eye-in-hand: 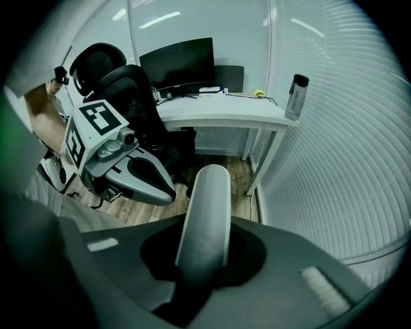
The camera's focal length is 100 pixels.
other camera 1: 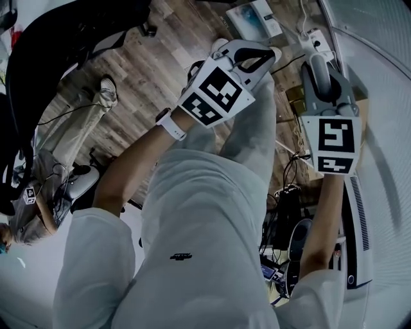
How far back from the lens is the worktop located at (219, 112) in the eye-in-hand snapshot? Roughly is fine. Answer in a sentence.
Measured from the camera, the worktop located at (219, 112) in the eye-in-hand snapshot is 16 inches away.
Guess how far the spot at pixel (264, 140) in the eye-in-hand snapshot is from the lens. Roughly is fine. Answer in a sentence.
From the lens, the spot at pixel (264, 140) in the eye-in-hand snapshot is about 34 inches away.
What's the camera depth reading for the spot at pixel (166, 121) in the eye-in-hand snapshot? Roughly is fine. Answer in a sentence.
The spot at pixel (166, 121) in the eye-in-hand snapshot is at a depth of 17 inches.
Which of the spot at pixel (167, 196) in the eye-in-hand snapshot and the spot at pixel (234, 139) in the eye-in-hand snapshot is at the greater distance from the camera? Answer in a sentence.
Of the spot at pixel (167, 196) in the eye-in-hand snapshot and the spot at pixel (234, 139) in the eye-in-hand snapshot, the more remote from the camera is the spot at pixel (234, 139) in the eye-in-hand snapshot.
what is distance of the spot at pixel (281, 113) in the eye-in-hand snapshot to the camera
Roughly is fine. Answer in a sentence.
The spot at pixel (281, 113) in the eye-in-hand snapshot appears at a camera distance of 16 inches.
